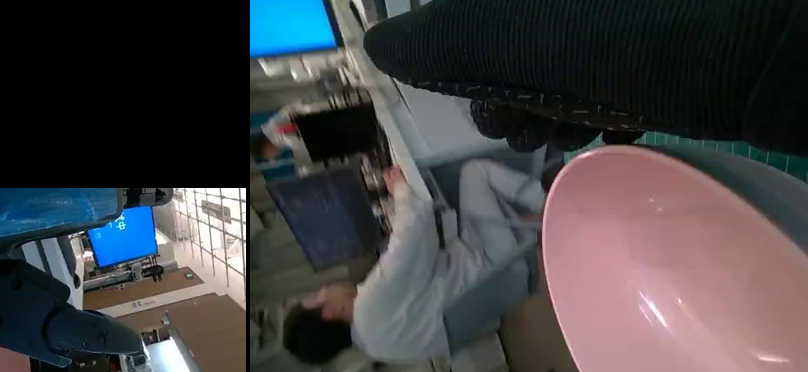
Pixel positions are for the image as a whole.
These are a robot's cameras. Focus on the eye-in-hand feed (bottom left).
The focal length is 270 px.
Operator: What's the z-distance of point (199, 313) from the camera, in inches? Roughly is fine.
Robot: 146 in or so.
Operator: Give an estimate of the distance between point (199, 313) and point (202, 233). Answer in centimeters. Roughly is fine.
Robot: Close to 197 cm.
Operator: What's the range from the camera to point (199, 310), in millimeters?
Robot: About 3762 mm from the camera.
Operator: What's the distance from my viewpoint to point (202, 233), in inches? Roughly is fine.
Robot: Depth: 200 in.
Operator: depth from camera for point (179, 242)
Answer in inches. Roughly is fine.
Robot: Maybe 213 in.
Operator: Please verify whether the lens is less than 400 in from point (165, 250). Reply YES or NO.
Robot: YES
